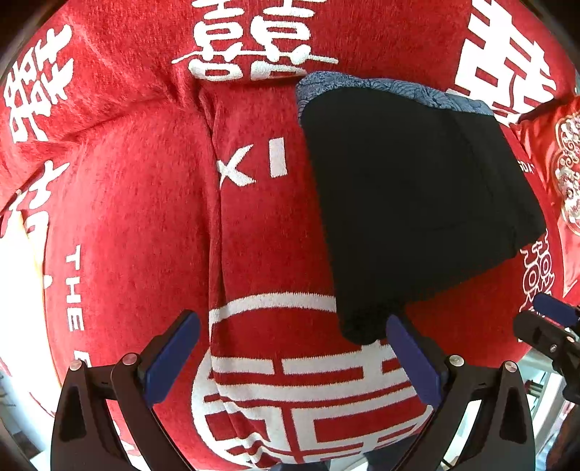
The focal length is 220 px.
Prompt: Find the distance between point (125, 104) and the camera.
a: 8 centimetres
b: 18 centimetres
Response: b: 18 centimetres

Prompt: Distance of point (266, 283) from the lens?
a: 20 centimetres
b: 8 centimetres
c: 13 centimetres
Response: a: 20 centimetres

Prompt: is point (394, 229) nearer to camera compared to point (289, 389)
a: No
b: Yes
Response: b: Yes

